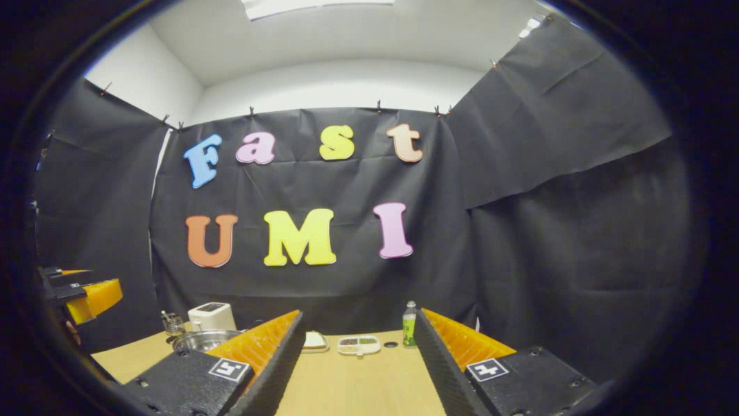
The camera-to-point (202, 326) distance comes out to 53.0 cm.
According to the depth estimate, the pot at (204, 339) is 41.6 cm from the camera.
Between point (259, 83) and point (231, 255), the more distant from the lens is point (259, 83).
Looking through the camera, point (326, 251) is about 104.7 cm away.
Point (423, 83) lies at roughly 188.0 cm from the camera.
